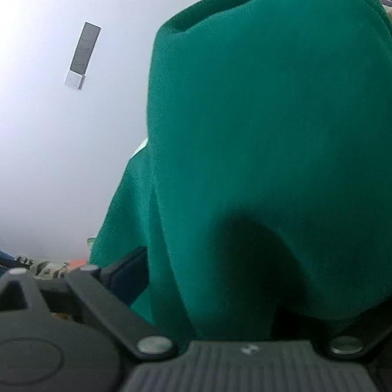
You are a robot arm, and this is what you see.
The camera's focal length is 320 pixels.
How far does the camera sit from the small panel seen at (84, 55)?
=> Its depth is about 1.47 metres.
Range to point (362, 141)?
=> 0.06 metres from the camera.
What's the straight distance from point (21, 7) over to the small panel seen at (84, 55)?
=> I'd say 0.47 metres.
whats closer to the camera point (375, 228) or point (21, 7)
=> The nearer one is point (375, 228).
